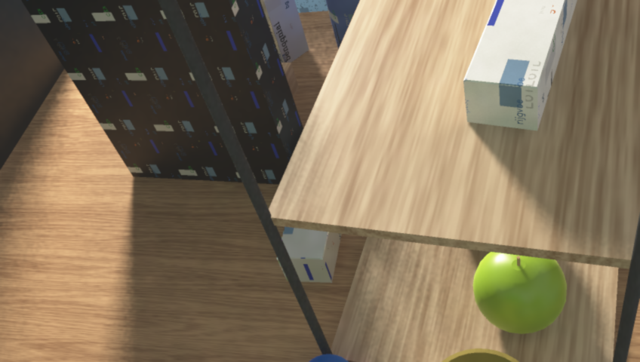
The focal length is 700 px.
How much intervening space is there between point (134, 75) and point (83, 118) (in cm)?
26.9

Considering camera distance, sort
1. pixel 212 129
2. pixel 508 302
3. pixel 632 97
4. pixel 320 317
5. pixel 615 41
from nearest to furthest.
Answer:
1. pixel 632 97
2. pixel 615 41
3. pixel 508 302
4. pixel 320 317
5. pixel 212 129

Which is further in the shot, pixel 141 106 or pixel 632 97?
pixel 141 106

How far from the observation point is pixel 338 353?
599 millimetres

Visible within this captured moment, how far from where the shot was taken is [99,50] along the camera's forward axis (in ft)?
2.175

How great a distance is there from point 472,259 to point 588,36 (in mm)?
224

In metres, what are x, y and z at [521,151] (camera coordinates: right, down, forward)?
(0.128, -0.019, 0.445)

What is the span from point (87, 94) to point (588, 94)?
1.608 ft

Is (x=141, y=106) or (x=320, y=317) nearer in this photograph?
(x=320, y=317)

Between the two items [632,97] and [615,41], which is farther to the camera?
[615,41]

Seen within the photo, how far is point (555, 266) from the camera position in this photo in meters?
0.544

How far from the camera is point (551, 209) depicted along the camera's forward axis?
1.349 ft

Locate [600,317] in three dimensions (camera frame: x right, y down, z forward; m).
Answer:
(0.227, 0.111, 0.568)

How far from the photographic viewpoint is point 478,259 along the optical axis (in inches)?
24.79

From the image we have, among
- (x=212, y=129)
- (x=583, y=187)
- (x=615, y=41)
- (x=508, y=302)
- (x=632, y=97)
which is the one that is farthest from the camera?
(x=212, y=129)

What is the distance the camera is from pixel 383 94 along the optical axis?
0.509 m

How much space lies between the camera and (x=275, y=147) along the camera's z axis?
709 mm

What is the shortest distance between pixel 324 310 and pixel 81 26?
1.126 ft

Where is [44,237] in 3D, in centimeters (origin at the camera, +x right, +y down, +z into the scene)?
(-30.8, 6.4, 78.3)

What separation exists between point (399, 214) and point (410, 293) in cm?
20.6

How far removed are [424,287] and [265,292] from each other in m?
0.152

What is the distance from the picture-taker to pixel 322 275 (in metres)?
0.651

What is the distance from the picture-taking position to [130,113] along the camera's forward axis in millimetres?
726
